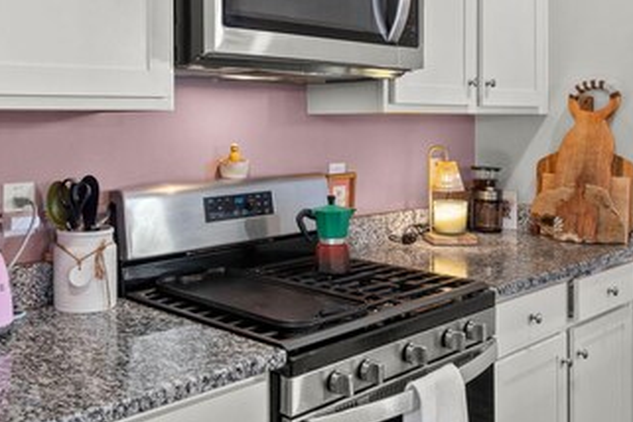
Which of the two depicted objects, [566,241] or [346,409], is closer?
[346,409]

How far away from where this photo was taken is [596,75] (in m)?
2.72

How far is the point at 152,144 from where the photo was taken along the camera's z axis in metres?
1.85

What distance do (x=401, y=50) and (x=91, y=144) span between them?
84cm

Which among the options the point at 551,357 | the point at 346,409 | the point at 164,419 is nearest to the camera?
the point at 164,419

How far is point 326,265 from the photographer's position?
1.95 m

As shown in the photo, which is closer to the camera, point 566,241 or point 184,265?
point 184,265

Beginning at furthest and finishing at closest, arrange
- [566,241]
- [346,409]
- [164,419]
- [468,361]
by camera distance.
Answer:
[566,241], [468,361], [346,409], [164,419]

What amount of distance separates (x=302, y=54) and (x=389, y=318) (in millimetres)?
610

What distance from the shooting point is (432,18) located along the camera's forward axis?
2245 mm

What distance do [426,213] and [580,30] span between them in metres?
0.86

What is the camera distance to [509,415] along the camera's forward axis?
2059 mm

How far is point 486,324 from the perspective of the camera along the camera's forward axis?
1.88 m

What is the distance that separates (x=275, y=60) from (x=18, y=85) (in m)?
0.60

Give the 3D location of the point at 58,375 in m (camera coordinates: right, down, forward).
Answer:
(-0.42, 0.27, 1.19)

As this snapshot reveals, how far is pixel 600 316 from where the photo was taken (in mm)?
2461

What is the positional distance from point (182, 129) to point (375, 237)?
2.88ft

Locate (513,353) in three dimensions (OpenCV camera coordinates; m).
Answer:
(0.50, 0.36, 2.04)

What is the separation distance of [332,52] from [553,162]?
4.46 feet

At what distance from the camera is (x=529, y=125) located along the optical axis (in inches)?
114

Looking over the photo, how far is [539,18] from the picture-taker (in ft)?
8.95

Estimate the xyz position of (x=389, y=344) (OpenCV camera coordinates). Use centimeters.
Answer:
(14, 27, 158)

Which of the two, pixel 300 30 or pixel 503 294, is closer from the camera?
pixel 300 30
